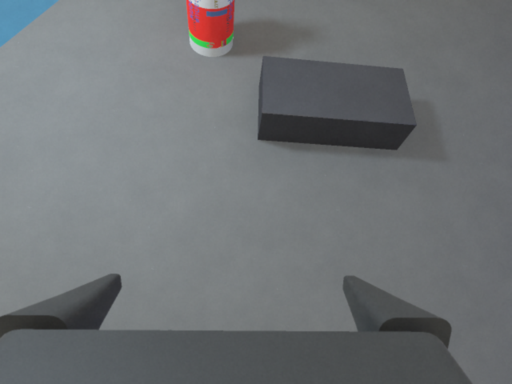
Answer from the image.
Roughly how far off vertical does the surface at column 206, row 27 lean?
0 deg.

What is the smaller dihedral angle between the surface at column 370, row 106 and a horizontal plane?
0 deg.

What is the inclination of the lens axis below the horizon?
62 deg.

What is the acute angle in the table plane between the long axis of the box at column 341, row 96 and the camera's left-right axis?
1 deg.

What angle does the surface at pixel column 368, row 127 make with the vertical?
0 deg.

